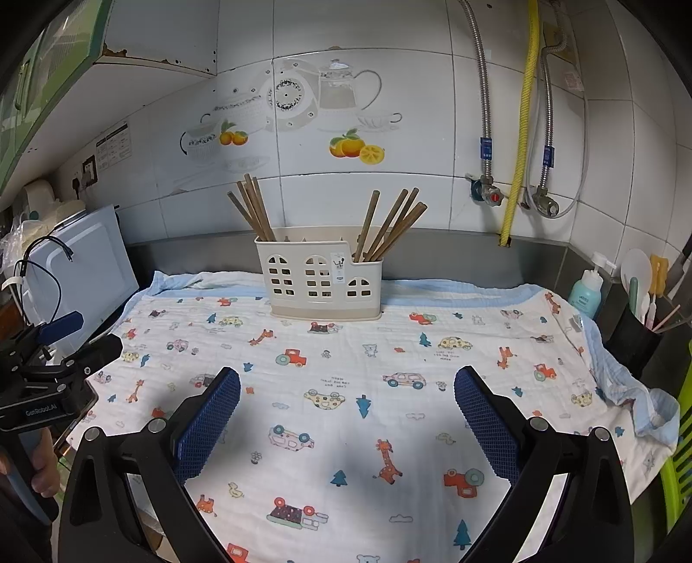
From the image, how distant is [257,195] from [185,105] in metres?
0.31

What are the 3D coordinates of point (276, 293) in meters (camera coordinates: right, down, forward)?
(-0.116, -0.002, 0.436)

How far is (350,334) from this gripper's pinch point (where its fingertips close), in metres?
0.28

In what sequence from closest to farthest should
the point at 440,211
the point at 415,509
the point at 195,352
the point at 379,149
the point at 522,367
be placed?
the point at 415,509
the point at 522,367
the point at 195,352
the point at 379,149
the point at 440,211

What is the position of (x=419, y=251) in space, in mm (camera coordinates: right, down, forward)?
(143, -84, 500)

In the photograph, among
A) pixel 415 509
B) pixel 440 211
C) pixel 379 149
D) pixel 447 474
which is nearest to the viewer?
pixel 415 509

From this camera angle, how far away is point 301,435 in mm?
268

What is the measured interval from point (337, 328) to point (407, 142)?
35.0cm

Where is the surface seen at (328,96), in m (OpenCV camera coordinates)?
(-0.031, -0.354, 0.379)

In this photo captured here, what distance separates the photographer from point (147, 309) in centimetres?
48.4

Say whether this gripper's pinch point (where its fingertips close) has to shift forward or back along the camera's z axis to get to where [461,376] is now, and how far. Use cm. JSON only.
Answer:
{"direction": "back", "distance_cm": 2.5}

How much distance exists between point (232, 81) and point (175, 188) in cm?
27.5

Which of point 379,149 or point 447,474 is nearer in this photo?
point 447,474

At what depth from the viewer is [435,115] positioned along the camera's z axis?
379 millimetres

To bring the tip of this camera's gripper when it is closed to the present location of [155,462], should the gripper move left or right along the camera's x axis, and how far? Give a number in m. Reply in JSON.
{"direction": "left", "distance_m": 0.053}

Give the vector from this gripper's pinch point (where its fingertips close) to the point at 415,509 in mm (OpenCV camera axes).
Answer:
(66, 169, 58)

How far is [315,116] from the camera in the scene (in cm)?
40.3

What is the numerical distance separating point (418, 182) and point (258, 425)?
470 mm

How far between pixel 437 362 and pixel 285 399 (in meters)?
0.21

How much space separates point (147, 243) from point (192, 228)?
0.517 feet

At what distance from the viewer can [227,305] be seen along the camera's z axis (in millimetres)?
492

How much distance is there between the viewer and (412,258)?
509 millimetres

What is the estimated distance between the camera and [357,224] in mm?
509

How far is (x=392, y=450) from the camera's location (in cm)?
24.8

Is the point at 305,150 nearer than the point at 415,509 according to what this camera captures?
No

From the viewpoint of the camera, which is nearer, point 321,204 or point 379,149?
point 379,149

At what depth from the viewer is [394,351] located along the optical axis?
0.38m
